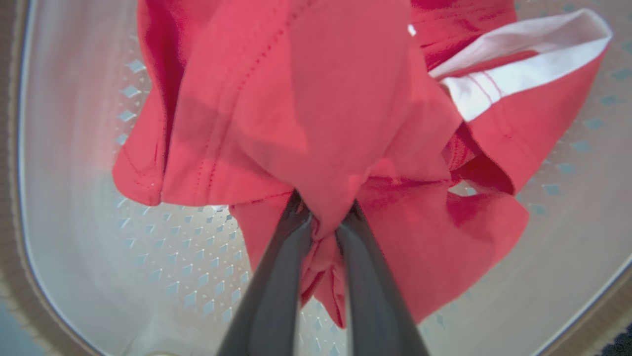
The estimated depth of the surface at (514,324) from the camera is 4.9 inches.
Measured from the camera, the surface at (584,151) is 5.1 inches away.
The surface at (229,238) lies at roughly 7.2 inches from the camera.
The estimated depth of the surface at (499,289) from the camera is 5.6 inches.
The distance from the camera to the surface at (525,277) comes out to 5.3 inches.
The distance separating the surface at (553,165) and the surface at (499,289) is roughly 3.2 inches.
